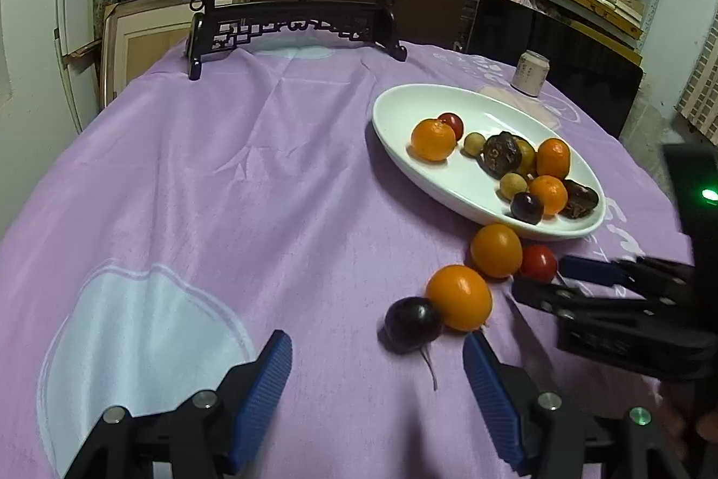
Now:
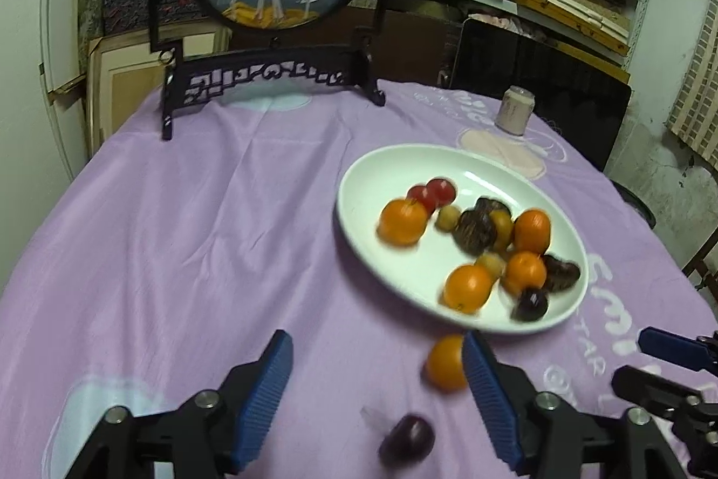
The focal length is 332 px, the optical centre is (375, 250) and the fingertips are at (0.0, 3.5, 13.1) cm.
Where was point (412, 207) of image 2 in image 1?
[442, 126]
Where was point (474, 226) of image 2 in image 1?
[500, 149]
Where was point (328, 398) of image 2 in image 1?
[365, 283]
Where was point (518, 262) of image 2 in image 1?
[541, 182]
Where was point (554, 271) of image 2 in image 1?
[575, 193]
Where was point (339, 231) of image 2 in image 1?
[374, 140]
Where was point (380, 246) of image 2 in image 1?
[411, 159]
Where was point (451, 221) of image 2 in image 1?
[477, 146]
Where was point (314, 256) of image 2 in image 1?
[350, 160]
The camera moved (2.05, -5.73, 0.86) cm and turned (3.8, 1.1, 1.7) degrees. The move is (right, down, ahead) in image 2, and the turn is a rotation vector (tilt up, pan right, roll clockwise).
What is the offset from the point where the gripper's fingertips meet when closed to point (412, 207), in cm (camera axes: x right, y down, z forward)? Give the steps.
Match in image 1: (442, 126)
Lens distortion: too large to triangulate
Estimated depth ~ 27.7 cm
Right of the camera = (x - centre x) * depth / focal length = (412 - 375) * 27.7 / 332 = 3.1 cm
Down from the camera = (y - centre y) * depth / focal length = (207 - 250) * 27.7 / 332 = -3.6 cm
From the fingertips = (right, down, depth) - fingertips = (3.1, -3.6, 27.7) - (0.0, 3.5, 13.1) = (3.1, -7.1, 14.6) cm
Between the fingers? no
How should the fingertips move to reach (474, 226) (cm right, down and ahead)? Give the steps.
Match in image 1: (500, 149)
Lens distortion: too large to triangulate
Estimated depth ~ 28.5 cm
Right of the camera ~ 8.8 cm
Down from the camera ~ -2.1 cm
From the fingertips = (right, down, depth) - fingertips = (8.8, -2.1, 28.5) - (0.0, 3.5, 13.1) = (8.8, -5.6, 15.4) cm
Between the fingers? no
